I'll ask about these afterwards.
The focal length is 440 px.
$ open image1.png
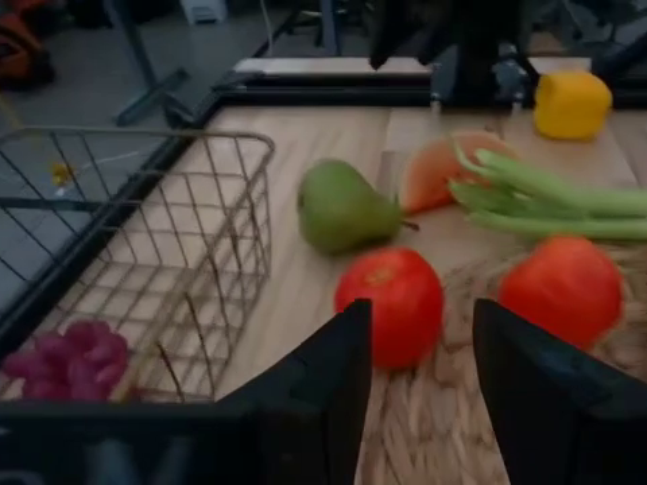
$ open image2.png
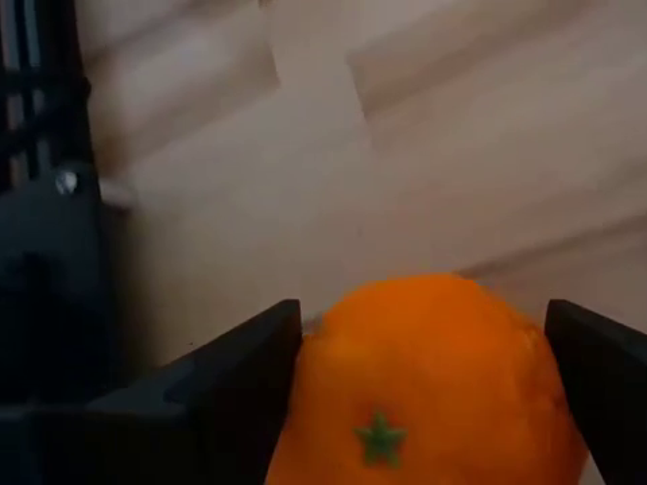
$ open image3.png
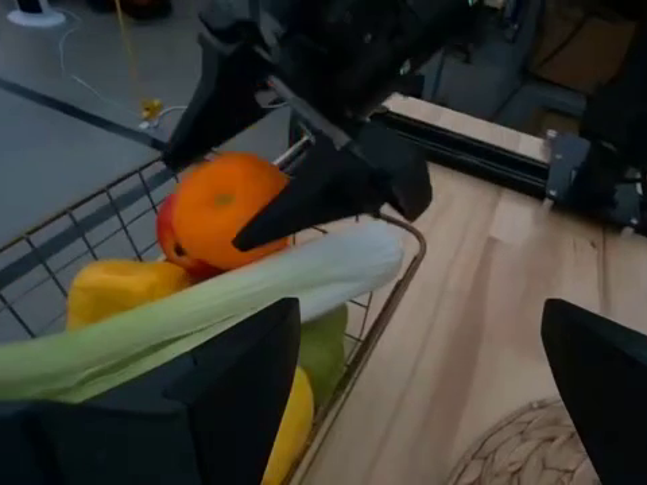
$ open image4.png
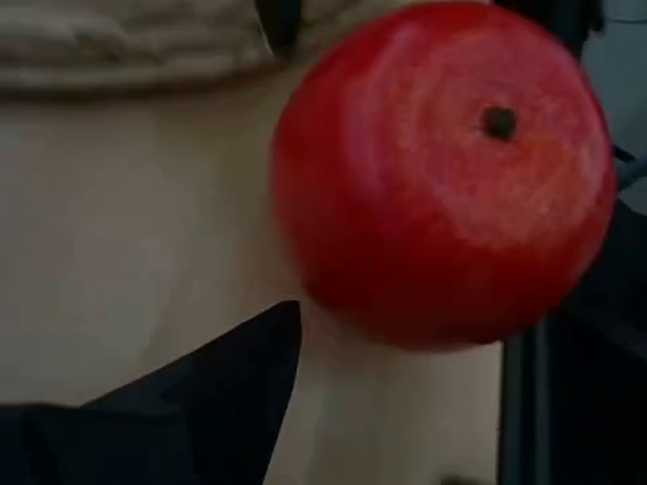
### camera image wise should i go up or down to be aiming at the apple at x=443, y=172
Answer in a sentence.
To line up on the apple at x=443, y=172, the camera view shows the gripper should go up.

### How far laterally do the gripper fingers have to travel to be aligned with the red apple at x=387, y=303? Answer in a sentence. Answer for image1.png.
Taken left-right from the claw, the red apple at x=387, y=303 is located 0.5 inches to the left.

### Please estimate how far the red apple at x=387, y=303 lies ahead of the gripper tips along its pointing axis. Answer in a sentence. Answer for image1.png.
Projected onto the approach axis, the distance from the fingertips to the red apple at x=387, y=303 comes to 5.4 inches.

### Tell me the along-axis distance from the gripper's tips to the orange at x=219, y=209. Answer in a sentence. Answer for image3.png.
Counting only the direction the gripper points, the orange at x=219, y=209 is ahead of the jaw tips by 5.8 inches.

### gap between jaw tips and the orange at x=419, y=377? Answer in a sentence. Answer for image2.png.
From the end effector fingertips to the orange at x=419, y=377 it is 1.2 inches.

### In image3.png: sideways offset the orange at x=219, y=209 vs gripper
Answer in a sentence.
Measured sideways from the fingers, the position of the orange at x=219, y=209 is 4.3 inches to the left.

